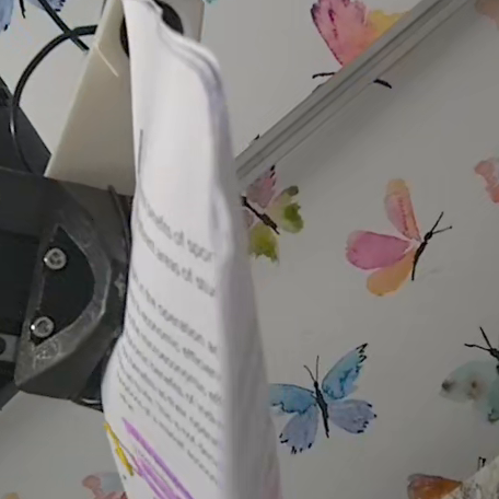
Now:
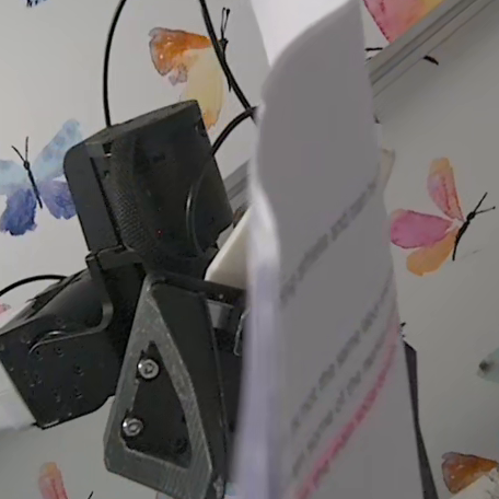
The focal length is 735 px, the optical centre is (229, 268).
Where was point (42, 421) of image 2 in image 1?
moved
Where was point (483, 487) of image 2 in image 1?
out of view
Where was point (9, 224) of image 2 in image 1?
out of view
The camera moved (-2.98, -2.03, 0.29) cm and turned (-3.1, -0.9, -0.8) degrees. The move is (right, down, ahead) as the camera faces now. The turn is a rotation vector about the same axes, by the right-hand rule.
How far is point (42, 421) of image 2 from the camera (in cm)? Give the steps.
Same point in image 1: it moved, so can't triangulate
Estimated depth ≈ 37.6 cm
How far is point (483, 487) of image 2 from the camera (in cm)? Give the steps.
Same point in image 1: out of view, so can't triangulate
Estimated depth ≈ 75.4 cm
